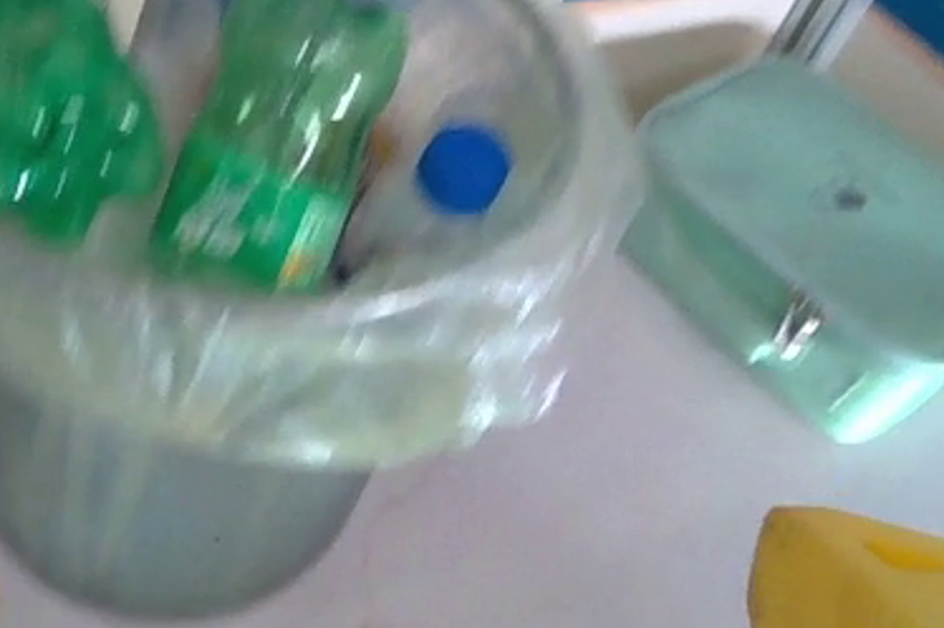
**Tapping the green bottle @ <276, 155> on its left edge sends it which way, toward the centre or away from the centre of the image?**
Toward the centre.

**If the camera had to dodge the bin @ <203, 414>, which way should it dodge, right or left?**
Right.

